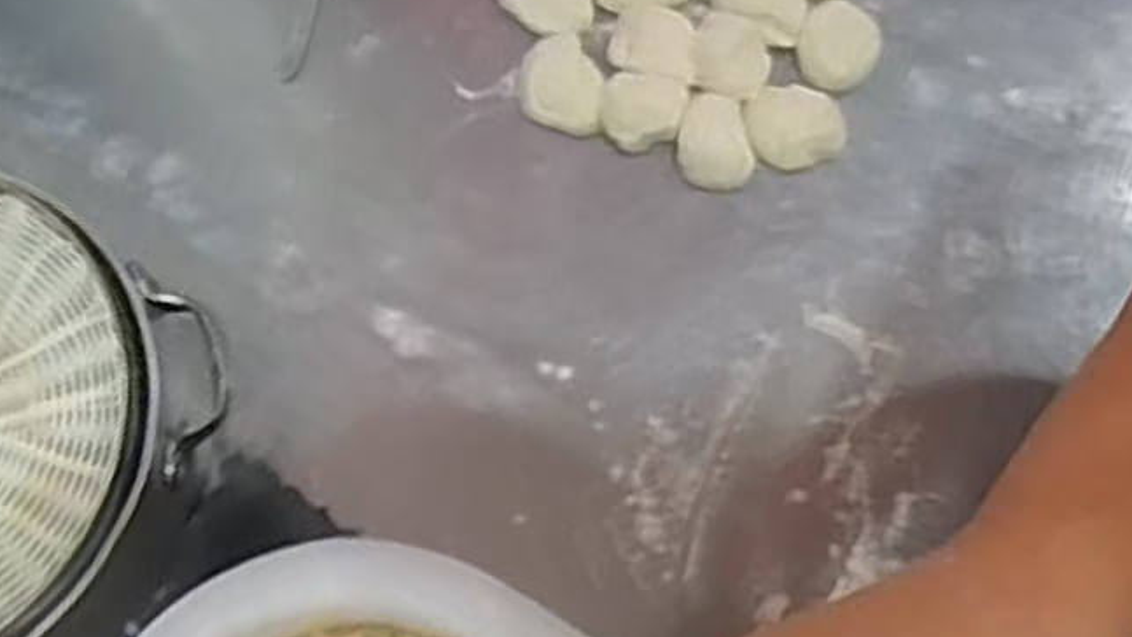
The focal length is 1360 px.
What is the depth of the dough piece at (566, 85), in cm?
55.9
